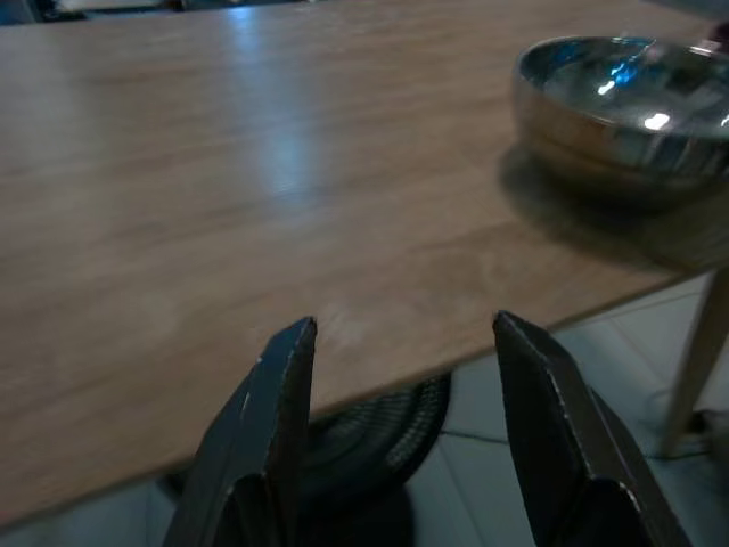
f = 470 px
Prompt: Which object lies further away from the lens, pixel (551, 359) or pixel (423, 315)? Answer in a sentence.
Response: Of pixel (551, 359) and pixel (423, 315), the camera is farther from pixel (423, 315).

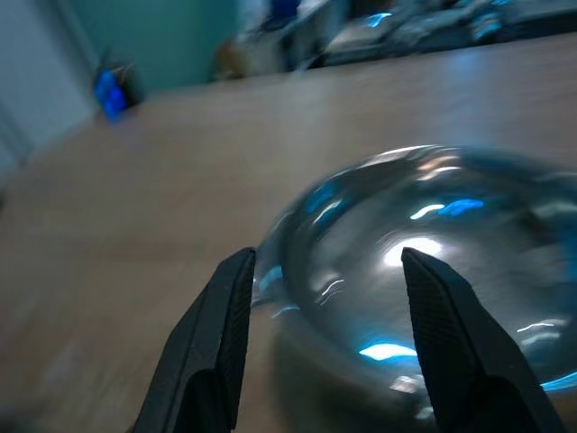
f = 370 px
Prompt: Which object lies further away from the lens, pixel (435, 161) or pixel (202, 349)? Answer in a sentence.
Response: Of pixel (435, 161) and pixel (202, 349), the camera is farther from pixel (435, 161).

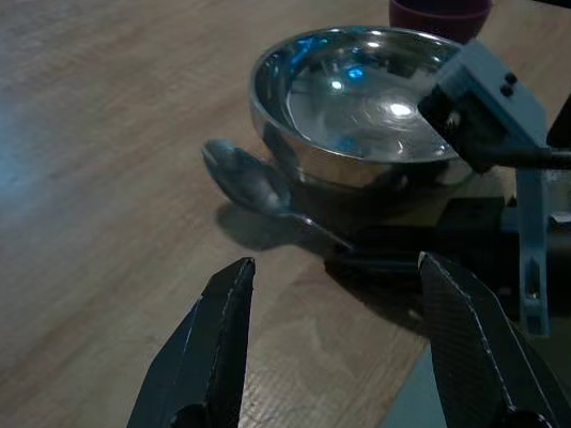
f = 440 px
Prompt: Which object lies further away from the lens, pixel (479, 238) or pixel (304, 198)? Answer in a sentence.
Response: Of pixel (479, 238) and pixel (304, 198), the camera is farther from pixel (304, 198).

